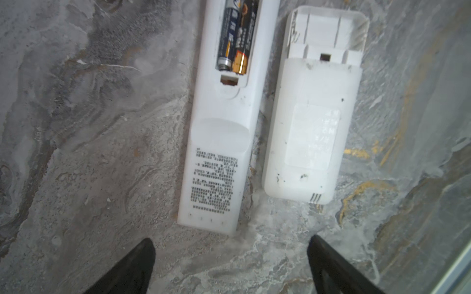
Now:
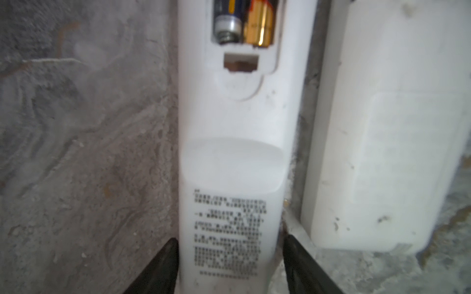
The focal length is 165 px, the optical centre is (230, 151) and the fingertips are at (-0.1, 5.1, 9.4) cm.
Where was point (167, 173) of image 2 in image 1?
[178, 143]
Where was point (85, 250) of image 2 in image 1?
[111, 195]
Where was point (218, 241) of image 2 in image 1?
[207, 183]
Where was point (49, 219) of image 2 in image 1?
[90, 169]
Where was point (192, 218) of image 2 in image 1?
[193, 167]
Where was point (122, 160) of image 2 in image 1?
[150, 132]
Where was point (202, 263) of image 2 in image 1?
[195, 199]
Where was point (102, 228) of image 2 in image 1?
[126, 179]
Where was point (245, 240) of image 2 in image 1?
[224, 184]
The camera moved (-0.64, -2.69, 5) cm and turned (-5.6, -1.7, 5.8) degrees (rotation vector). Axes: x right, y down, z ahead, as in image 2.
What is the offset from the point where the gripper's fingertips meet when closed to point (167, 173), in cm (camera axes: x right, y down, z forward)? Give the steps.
Same point in image 1: (178, 143)
Lens distortion: small
With the camera's turn undone = (178, 143) rotated by (5.6, 1.7, -5.8) degrees = (182, 132)
Disparity in y = 132 - 173 = -41 px
Pixels from centre = 132 - 151 = -19 px
Depth = (focal length * move down - pixels from centre * move ahead) / disparity = (165 * (-2.69) - (-19) * 5) / (-41) = (-443.85 - (-95)) / (-41) = -348.85 / (-41) = 8.5 cm
Right of the camera = (x - centre x) * depth / focal length = (167 - 230) * 8.5 / 165 = -3.2 cm
Down from the camera = (y - centre y) * depth / focal length = (173 - 151) * 8.5 / 165 = 1.1 cm
Offset = (right, down, depth) - fingertips = (-3.2, 1.1, 8.5) - (-0.1, 5.1, 9.4) = (-3.1, -4.0, -0.9) cm
Between the fingers? no
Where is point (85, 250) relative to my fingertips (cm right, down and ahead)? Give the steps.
Same point in image 1: (111, 195)
Lens distortion: small
With the camera's turn undone = (111, 195) rotated by (5.6, 1.7, -5.8) degrees = (125, 188)
Disparity in y = 188 - 250 = -62 px
Pixels from centre = 188 - 151 = 37 px
Depth = (focal length * move down - pixels from centre * move ahead) / disparity = (165 * (-2.69) - 37 * 5) / (-62) = (-443.85 - 185) / (-62) = -628.85 / (-62) = 10.1 cm
Right of the camera: about -8.9 cm
Down from the camera: about 5.6 cm
Offset = (right, down, depth) - fingertips = (-8.9, 5.6, 10.1) - (-0.1, 5.1, 9.4) = (-8.8, 0.5, 0.7) cm
Between the fingers? no
